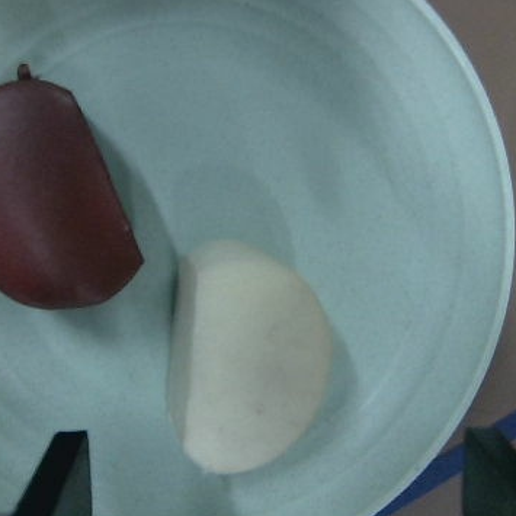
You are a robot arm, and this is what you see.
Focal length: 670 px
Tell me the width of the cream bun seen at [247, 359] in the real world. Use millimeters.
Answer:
About 48 mm.
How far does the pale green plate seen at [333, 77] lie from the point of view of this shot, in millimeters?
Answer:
About 218 mm.
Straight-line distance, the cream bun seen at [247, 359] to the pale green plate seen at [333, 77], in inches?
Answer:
About 3.7 in.
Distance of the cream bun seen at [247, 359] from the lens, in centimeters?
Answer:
About 18.3 cm.
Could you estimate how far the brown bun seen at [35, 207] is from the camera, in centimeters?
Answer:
About 16.5 cm.
